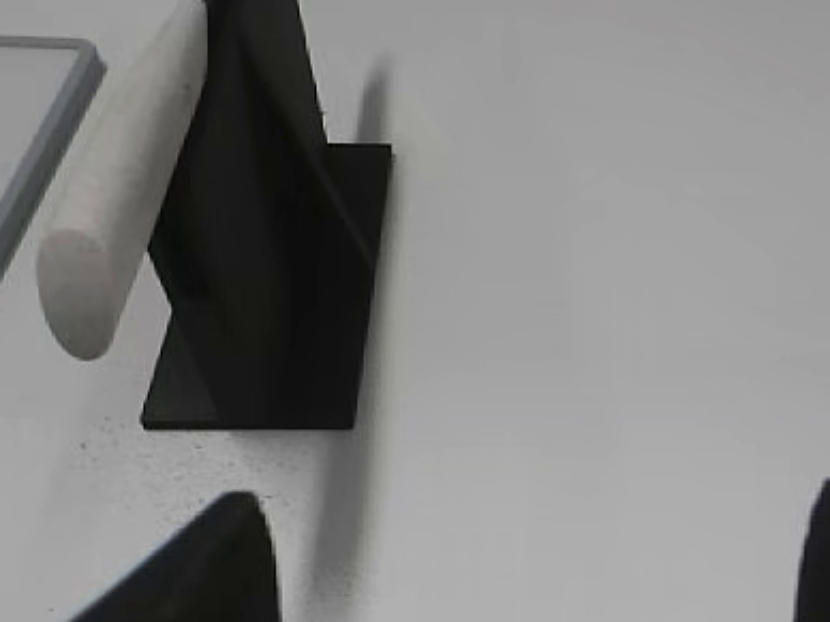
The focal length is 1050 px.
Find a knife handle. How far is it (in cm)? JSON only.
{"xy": [101, 229], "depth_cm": 24.7}
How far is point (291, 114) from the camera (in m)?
0.378
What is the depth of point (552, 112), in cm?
50.3
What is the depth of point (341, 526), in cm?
36.5
